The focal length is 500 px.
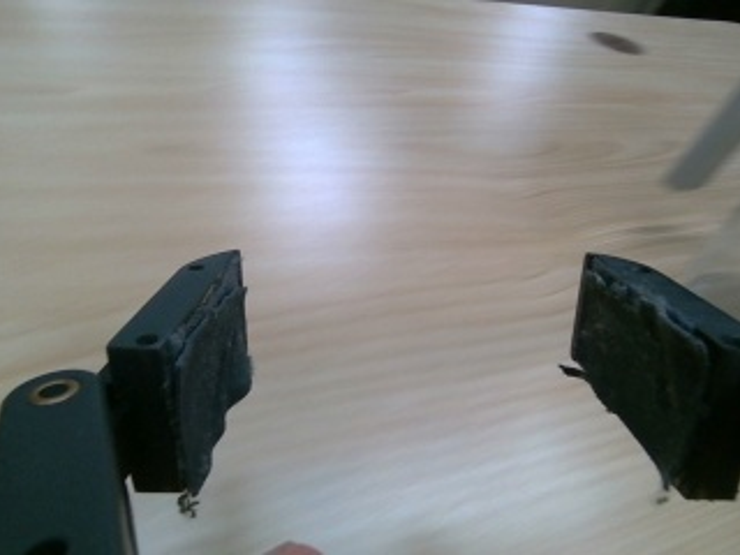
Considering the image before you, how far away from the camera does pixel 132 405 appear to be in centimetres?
6.6

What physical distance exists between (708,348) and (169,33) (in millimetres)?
325

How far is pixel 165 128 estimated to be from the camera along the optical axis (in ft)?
0.756

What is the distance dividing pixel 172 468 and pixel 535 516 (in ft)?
0.343

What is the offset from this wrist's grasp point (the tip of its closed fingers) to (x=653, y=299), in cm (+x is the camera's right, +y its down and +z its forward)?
(3.7, 0.1, -3.2)

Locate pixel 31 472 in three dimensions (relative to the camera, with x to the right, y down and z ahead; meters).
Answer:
(-0.034, 0.020, 0.050)

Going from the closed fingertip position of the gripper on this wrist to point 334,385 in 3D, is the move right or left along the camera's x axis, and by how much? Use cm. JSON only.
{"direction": "left", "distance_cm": 1.9}

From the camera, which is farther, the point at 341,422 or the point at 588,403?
the point at 588,403

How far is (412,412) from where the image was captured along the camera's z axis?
0.494 feet

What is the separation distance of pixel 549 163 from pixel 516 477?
0.183 meters

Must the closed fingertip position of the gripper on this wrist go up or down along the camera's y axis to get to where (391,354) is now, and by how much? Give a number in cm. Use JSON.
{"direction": "down", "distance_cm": 2.3}

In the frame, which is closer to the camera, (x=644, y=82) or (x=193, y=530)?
(x=193, y=530)

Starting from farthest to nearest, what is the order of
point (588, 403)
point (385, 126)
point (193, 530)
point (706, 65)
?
point (706, 65) > point (385, 126) > point (588, 403) > point (193, 530)

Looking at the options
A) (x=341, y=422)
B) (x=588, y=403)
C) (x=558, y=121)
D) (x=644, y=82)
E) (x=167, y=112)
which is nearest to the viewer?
(x=341, y=422)

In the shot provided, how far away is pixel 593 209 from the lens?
0.247 meters

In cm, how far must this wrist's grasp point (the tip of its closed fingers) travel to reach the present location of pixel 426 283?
7.9

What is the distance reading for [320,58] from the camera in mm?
311

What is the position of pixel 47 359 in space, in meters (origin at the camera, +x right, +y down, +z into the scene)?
(-0.092, 0.023, 0.141)

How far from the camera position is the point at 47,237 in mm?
172

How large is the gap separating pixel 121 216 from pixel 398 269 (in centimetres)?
10.6

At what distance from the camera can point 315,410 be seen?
145 mm

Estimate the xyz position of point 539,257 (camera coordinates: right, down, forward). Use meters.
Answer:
(0.072, -0.008, 0.213)

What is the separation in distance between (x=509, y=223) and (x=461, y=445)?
115 millimetres

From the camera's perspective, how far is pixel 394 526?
12.7 centimetres

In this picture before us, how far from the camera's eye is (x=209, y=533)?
0.387 ft

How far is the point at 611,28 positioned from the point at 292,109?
375 mm

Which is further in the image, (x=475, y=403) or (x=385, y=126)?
(x=385, y=126)
